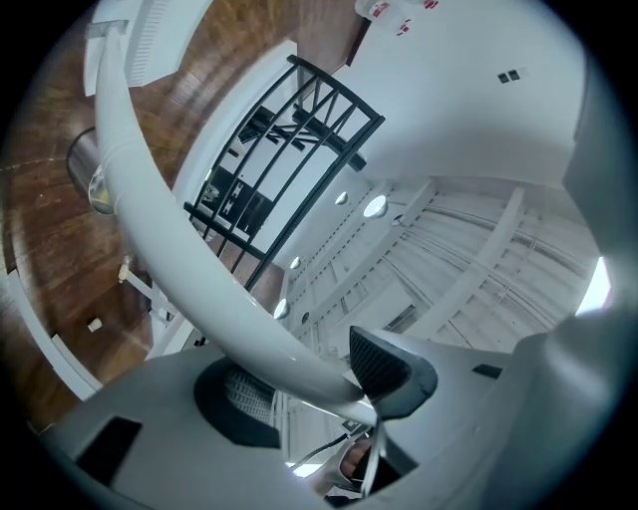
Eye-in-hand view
Does the black railing located at 290,160 fall at a range of less than 370cm from the camera?
Answer: no
What's the spatial distance between the surface at 372,219 and the black railing located at 290,160? Reply in plain English.
Answer: I'd say 371cm.
How far away from the viewer does the surface at 235,160 sit? Reply in plain English.
Answer: That's 485cm.
Of the surface at 394,285 and the surface at 372,219, which has the smaller depth? Reply in plain English.
Answer: That's the surface at 394,285.
From where this photo was taken, how far away is the surface at 278,298? Reply in plain English.
Answer: Around 561cm.
